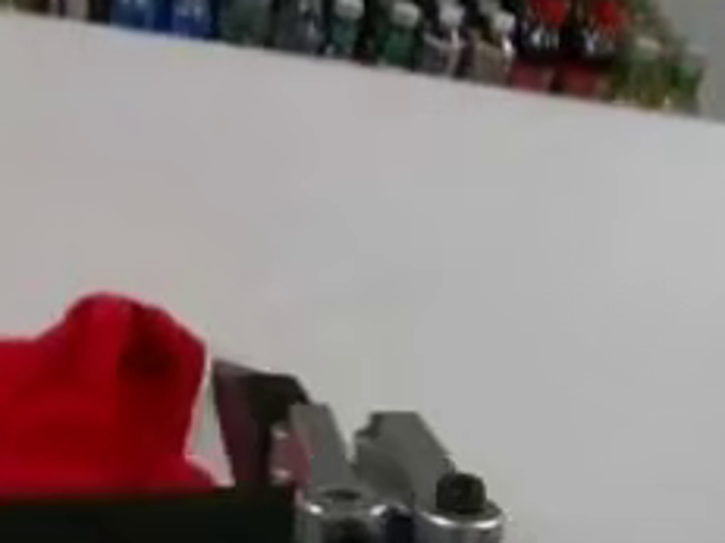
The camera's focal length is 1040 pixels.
- If you measured from the camera, would the surface at 255,17 or the surface at 688,513 be closer?
[A] the surface at 255,17 [B] the surface at 688,513
- [B]
- How far is the surface at 579,42 from where the picture was taken?
[A] 5.2ft [B] 8.8ft
- [A]
- Can you tell how far the surface at 142,26 is from the camera?
[A] 3.1ft [B] 7.0ft [C] 2.1ft [D] 4.7ft
- [D]
- Which is the far one, the surface at 193,189 or the surface at 682,42?
[A] the surface at 682,42 [B] the surface at 193,189
- [A]
- How far does the surface at 39,227 lie from the point of view of this shot?
[A] 0.8ft [B] 0.4ft [C] 1.4ft
- [C]
- The surface at 193,189 and the surface at 682,42: distance?
[A] 4.3ft [B] 6.8ft
- [A]
